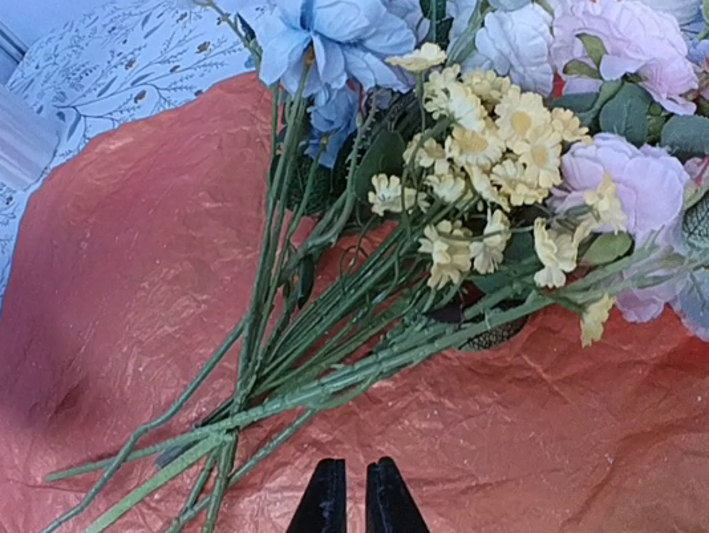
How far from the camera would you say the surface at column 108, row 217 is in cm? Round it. About 28cm.
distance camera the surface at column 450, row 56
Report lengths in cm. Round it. About 21cm.
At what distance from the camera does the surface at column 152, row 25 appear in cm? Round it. About 42cm.
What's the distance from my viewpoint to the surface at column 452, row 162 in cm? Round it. About 17cm.
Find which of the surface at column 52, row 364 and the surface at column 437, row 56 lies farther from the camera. The surface at column 52, row 364.
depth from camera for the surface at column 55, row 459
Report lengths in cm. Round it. About 24cm.
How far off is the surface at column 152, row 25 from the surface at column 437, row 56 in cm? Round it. About 42cm.
